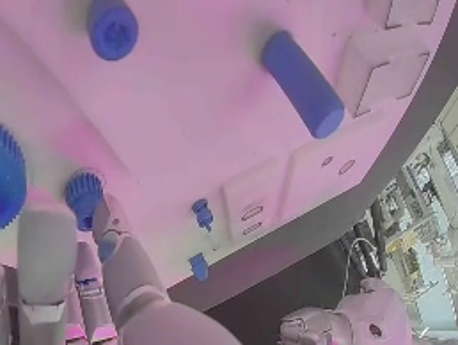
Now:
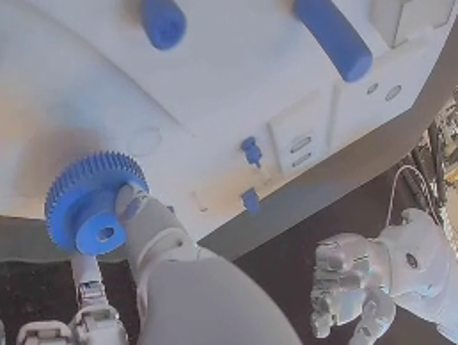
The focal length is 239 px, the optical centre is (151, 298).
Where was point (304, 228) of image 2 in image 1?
[248, 297]
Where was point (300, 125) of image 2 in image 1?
[255, 191]
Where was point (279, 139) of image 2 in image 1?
[232, 205]
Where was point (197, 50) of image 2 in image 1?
[152, 78]
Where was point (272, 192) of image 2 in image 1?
[221, 259]
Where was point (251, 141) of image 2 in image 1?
[203, 203]
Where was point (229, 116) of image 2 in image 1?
[182, 170]
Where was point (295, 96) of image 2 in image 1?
[253, 159]
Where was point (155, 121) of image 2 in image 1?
[97, 161]
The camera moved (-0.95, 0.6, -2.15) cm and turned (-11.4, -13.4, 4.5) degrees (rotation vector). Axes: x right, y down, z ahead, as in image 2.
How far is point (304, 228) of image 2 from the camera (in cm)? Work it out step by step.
Same point in image 1: (248, 297)
Lens distortion: too large to triangulate
Depth ≈ 64.5 cm
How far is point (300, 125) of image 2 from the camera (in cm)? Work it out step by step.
Same point in image 1: (255, 191)
Lens distortion: too large to triangulate
Depth ≈ 16.2 cm
